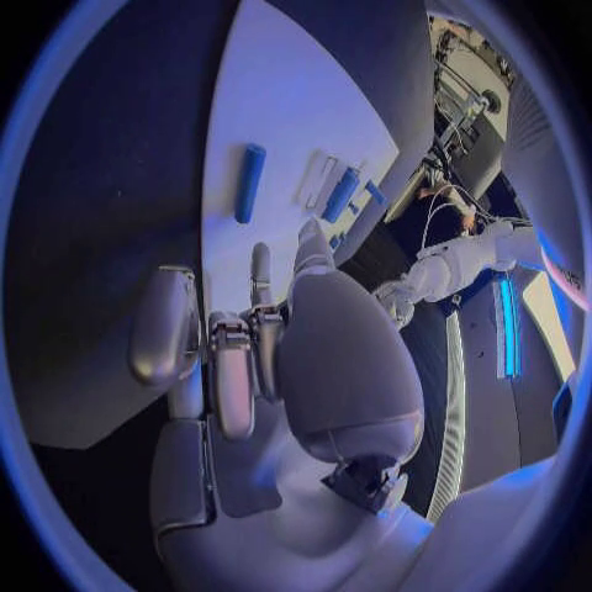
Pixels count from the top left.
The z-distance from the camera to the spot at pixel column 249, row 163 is 4 in.
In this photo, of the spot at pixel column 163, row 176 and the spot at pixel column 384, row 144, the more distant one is the spot at pixel column 384, row 144.
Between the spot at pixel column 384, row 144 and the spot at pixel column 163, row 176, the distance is 12 in.
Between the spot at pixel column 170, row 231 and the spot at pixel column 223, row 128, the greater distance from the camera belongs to the spot at pixel column 170, row 231.
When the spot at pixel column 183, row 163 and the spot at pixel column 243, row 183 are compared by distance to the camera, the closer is the spot at pixel column 183, row 163.
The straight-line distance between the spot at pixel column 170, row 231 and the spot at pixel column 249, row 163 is 3 in.
